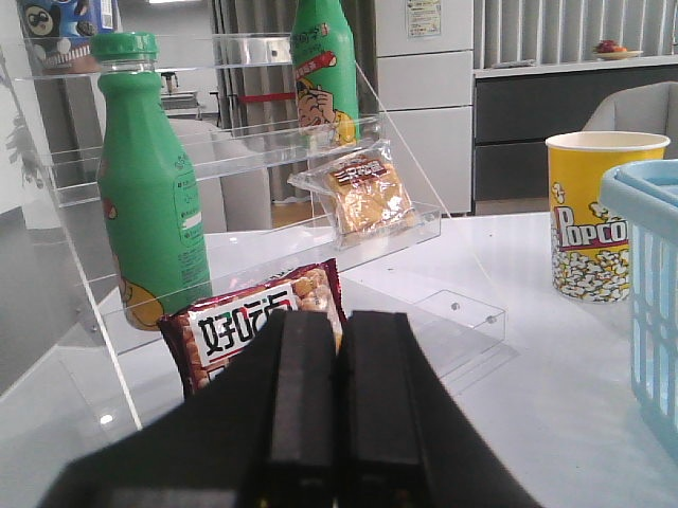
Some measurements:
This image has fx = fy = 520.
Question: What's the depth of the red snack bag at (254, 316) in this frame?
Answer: Somewhere near 36.8 centimetres.

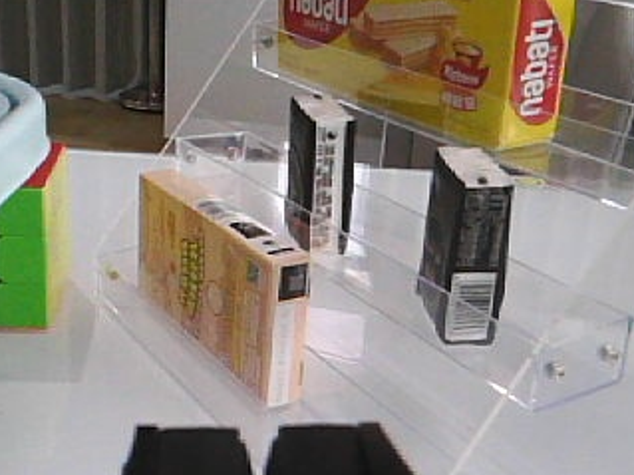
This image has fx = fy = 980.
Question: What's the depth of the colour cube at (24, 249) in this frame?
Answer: Somewhere near 54.7 centimetres.

